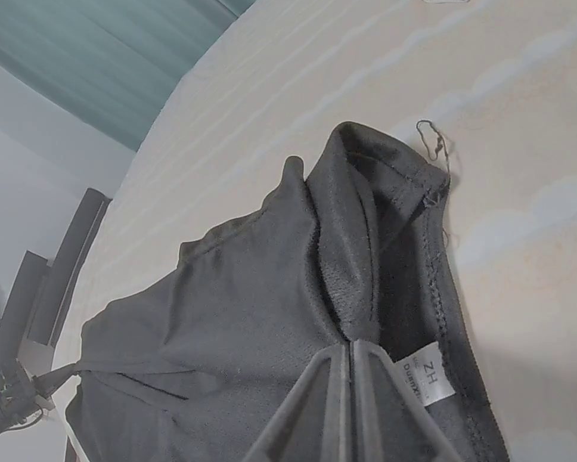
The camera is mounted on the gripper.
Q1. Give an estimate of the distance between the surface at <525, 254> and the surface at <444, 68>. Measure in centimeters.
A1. Approximately 12.0 cm.

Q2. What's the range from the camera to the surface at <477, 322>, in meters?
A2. Approximately 0.093 m.

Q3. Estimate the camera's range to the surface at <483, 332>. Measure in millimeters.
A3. Approximately 90 mm.

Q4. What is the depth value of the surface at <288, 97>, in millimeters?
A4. Approximately 288 mm.

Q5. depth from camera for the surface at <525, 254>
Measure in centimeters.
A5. Approximately 8.7 cm.

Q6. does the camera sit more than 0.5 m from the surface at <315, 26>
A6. No.

